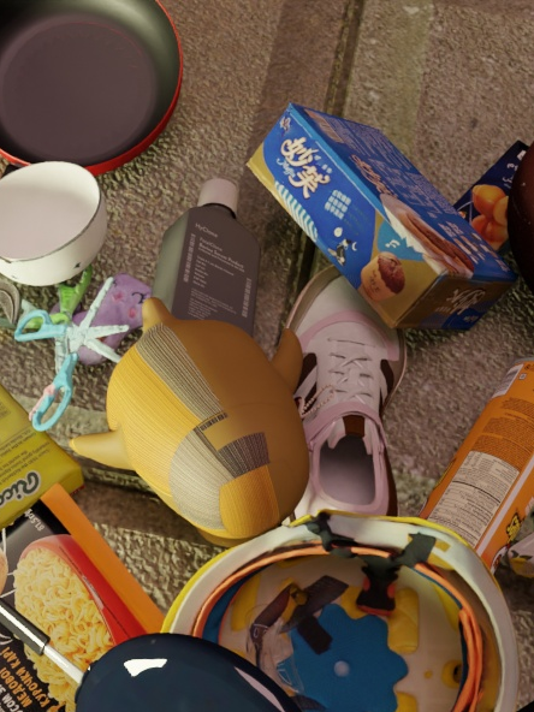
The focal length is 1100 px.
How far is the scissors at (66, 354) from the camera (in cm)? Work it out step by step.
Edge pixels: (113, 277), (36, 430)
Actual span across the line of sight: about 13.8 cm
Apparent span = sqrt((113 - 36)^2 + (430 - 277)^2) = 171 px
Depth = focal length * actual span / apparent span = 1100 * 13.8 / 171 = 88.8 cm
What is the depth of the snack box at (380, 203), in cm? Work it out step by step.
Edge pixels: (282, 112), (478, 321)
Actual span across the line of sight: about 24.7 cm
Apparent span = sqrt((478 - 282)^2 + (321 - 112)^2) = 287 px
Depth = focal length * actual span / apparent span = 1100 * 24.7 / 287 = 94.7 cm
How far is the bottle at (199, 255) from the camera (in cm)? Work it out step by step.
Edge pixels: (213, 177), (213, 320)
Actual span across the line of sight: about 12.5 cm
Apparent span = 320 - 177 = 143 px
Depth = focal length * actual span / apparent span = 1100 * 12.5 / 143 = 96.2 cm
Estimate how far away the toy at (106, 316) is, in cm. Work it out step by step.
Edge pixels: (134, 277), (57, 365)
Actual span across the line of sight: about 10.1 cm
Apparent span = sqrt((134 - 57)^2 + (365 - 277)^2) = 117 px
Depth = focal length * actual span / apparent span = 1100 * 10.1 / 117 = 95.0 cm
